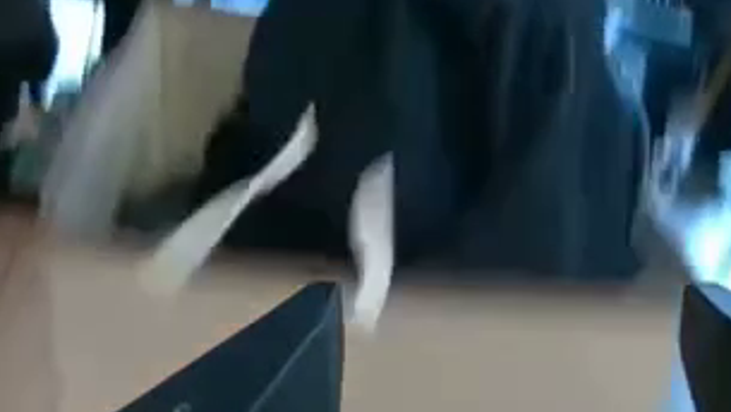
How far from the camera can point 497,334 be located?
36.7 cm

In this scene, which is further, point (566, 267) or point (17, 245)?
point (17, 245)

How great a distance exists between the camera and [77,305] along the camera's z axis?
33.3cm

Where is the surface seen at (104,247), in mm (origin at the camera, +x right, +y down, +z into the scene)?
(-102, 16, 323)

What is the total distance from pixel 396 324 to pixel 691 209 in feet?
9.43

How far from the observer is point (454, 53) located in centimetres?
29.8

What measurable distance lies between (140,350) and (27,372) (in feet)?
0.67

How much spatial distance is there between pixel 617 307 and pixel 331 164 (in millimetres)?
155

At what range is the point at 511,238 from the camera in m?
0.33

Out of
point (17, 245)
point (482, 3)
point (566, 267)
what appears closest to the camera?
point (482, 3)

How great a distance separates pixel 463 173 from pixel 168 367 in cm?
15.5

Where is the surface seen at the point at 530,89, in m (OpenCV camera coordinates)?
(0.067, -0.047, 0.305)

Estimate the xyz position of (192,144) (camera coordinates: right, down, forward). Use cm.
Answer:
(-11.1, -4.1, 52.7)

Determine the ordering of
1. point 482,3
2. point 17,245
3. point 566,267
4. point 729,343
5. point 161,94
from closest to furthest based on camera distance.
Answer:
point 729,343, point 482,3, point 566,267, point 161,94, point 17,245

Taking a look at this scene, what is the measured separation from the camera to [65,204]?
0.34 metres

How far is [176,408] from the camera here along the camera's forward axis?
2.84 inches

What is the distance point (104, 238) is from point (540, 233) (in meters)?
0.18

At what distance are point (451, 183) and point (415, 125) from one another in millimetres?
31

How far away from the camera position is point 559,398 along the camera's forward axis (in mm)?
393

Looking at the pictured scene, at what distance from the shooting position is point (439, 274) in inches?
13.24

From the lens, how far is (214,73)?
20.95 inches

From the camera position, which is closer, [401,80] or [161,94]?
[401,80]

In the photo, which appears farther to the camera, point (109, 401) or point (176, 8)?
point (176, 8)
